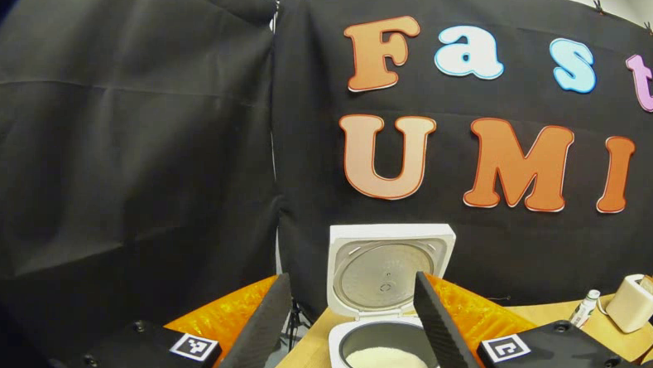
the spot at pixel <194, 128> distance to camera ... 69 centimetres
viewer distance to the spot at pixel <184, 209> ... 67 centimetres
closer: the spot at pixel <424, 121> or the spot at pixel <319, 180> ... the spot at pixel <424, 121>
the spot at pixel <351, 41> distance from viewpoint ... 87 centimetres
camera range to the spot at pixel <294, 26> ... 96 centimetres
the spot at pixel <548, 298> depth (from camera) ... 64 centimetres
range the spot at pixel <184, 209> to the spot at pixel <294, 26> ... 94 centimetres
